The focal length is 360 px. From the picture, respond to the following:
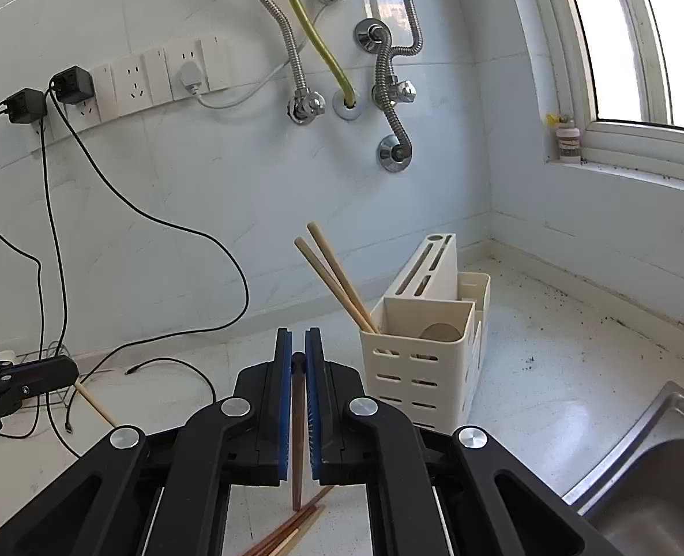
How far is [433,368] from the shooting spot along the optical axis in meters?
0.237

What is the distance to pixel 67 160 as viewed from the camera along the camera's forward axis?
0.399 meters

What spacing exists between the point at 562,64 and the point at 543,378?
50.5 cm

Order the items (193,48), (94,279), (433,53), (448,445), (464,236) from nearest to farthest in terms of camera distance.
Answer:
1. (448,445)
2. (193,48)
3. (94,279)
4. (433,53)
5. (464,236)

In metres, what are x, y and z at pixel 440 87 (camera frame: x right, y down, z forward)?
(0.190, -0.340, 0.565)

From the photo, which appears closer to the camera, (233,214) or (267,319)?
(233,214)

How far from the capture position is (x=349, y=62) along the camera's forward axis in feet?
1.631

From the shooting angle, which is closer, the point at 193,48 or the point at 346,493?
the point at 346,493

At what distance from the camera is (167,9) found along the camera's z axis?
1.209ft

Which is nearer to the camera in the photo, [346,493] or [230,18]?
[346,493]

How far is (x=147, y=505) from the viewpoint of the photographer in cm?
5.9

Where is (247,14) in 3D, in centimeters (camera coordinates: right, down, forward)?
(-13.1, -39.8, 41.3)

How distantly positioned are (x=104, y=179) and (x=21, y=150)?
0.171 meters

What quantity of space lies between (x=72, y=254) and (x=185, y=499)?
0.575 meters

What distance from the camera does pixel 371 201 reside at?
59.7 centimetres

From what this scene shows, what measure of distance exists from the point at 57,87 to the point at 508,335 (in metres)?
0.717

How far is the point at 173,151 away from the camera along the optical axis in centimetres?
45.8

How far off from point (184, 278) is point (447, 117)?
54.6cm

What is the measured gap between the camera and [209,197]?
0.503m

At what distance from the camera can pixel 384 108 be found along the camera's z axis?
1.534ft

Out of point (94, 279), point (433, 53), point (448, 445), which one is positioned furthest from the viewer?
point (433, 53)

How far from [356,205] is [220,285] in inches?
10.36

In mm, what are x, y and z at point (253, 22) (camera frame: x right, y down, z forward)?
(-122, -384, 421)
